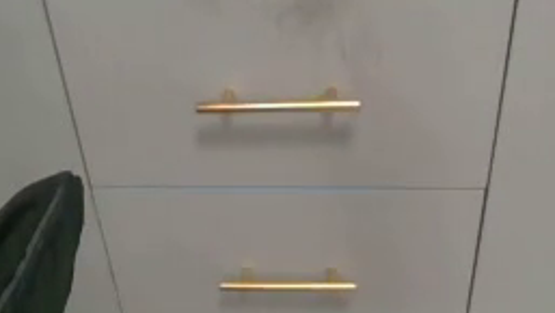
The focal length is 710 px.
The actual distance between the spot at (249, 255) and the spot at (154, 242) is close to 0.110 metres.
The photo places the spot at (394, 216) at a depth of 0.761 metres.
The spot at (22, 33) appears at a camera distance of 0.658 metres.
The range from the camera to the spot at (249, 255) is 0.810 metres.
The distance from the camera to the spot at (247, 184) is 0.745 metres.
